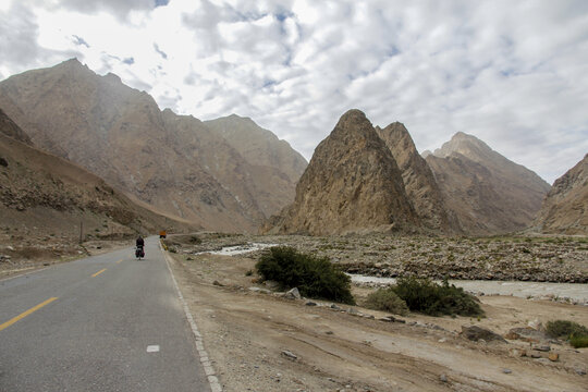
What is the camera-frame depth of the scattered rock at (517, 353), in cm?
726.6
